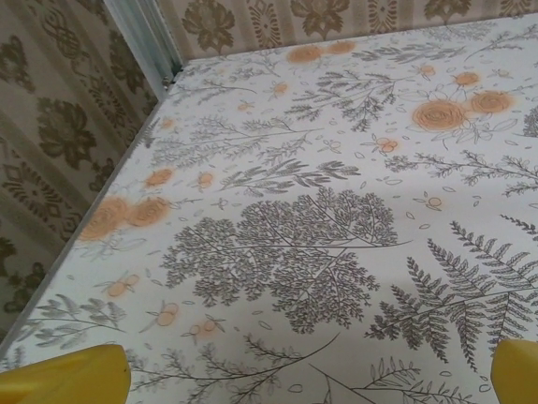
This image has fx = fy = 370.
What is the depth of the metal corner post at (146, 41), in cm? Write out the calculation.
True size ~ 5.4 cm
Edge pixels: (131, 50), (168, 30)
Size in the image = sqrt((168 - 131)**2 + (50 - 30)**2) = 42 px
Depth = focal length * true size / size in the image = 370 * 5.4 / 42 = 47.6 cm
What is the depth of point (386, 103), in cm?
31.3
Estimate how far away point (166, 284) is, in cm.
23.6
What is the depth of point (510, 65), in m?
0.314
